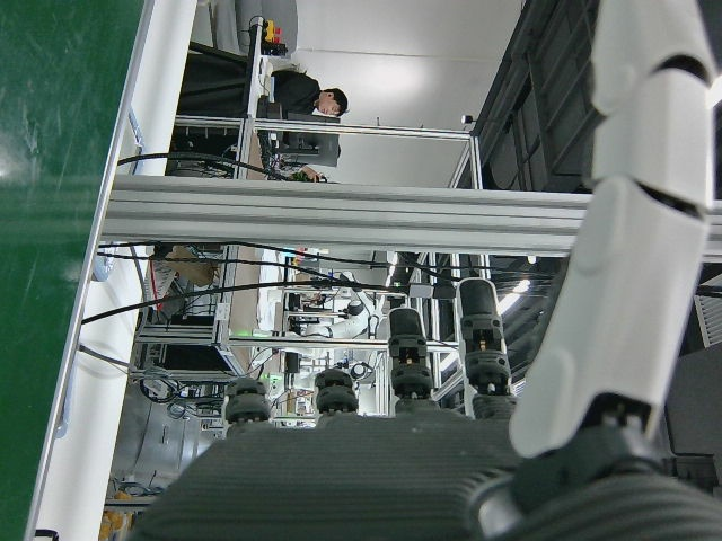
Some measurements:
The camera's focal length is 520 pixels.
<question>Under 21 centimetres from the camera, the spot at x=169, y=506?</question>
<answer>Yes.</answer>
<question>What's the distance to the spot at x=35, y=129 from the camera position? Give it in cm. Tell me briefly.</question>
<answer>From the lens, the spot at x=35, y=129 is about 25.8 centimetres away.</answer>
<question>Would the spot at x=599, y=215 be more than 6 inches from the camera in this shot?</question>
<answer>No.</answer>
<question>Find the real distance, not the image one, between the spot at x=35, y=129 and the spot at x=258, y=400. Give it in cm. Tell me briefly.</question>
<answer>The spot at x=35, y=129 and the spot at x=258, y=400 are 19.5 centimetres apart.</answer>
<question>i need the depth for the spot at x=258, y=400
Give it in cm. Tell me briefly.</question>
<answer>The distance between the lens and the spot at x=258, y=400 is 33.2 centimetres.</answer>
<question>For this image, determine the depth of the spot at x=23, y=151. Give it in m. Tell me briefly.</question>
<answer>The z-distance from the camera to the spot at x=23, y=151 is 0.249 metres.</answer>
